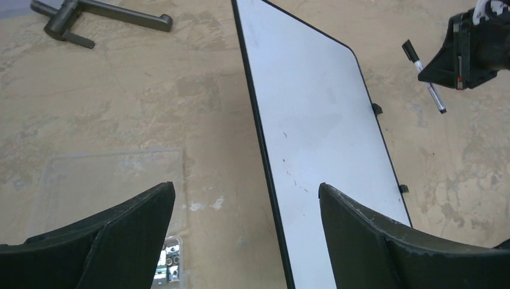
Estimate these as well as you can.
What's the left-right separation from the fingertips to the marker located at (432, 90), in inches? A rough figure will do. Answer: 12 inches right
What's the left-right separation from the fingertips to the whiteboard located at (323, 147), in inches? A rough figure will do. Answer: 3 inches right
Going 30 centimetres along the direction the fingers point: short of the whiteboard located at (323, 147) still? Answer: nope
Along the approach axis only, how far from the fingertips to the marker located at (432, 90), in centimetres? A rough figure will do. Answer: 28 centimetres
